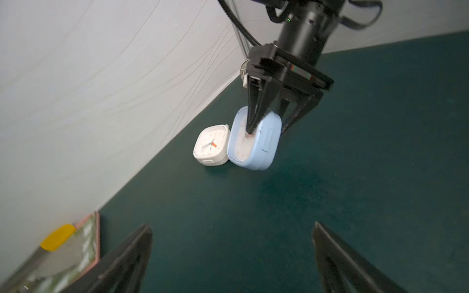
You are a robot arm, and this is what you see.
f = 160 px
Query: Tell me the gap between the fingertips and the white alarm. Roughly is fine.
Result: Approximately 11 inches
